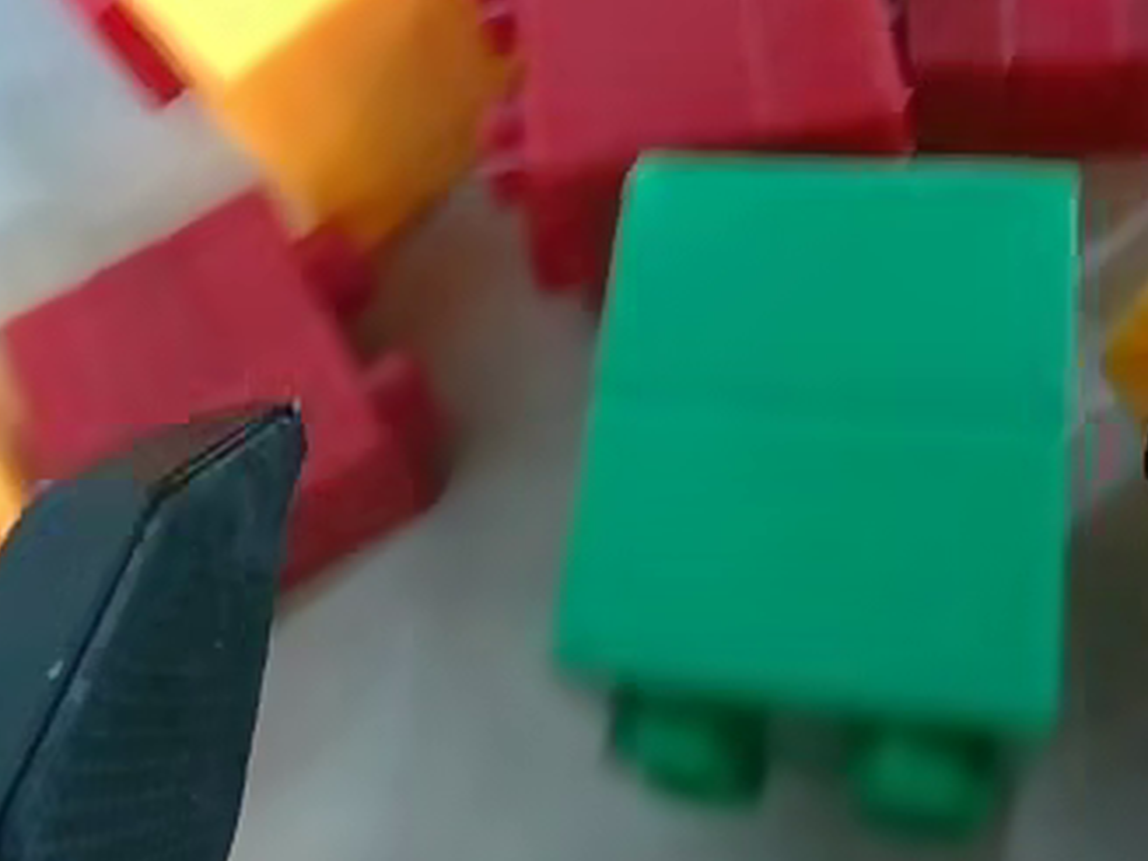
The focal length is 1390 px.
the green block at pixel (820,509) depth value: 87 millimetres
width of the green block at pixel (820,509): 30 millimetres
